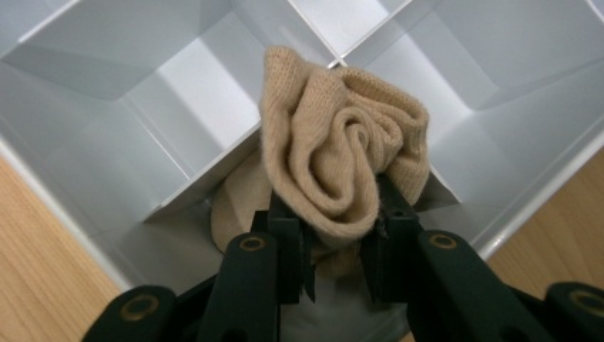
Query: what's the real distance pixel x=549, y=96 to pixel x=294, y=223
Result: ~11.6 cm
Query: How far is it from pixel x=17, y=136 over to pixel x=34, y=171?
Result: ~1.2 cm
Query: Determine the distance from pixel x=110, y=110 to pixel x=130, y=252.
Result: ~8.8 cm
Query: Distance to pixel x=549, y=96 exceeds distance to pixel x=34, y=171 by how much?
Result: ~5.2 cm
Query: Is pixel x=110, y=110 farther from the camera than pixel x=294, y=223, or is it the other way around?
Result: pixel x=110, y=110
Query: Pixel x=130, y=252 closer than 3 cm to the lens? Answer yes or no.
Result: no
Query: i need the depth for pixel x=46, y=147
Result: ~7.6 cm
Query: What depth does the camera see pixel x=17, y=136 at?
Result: ~7.1 cm
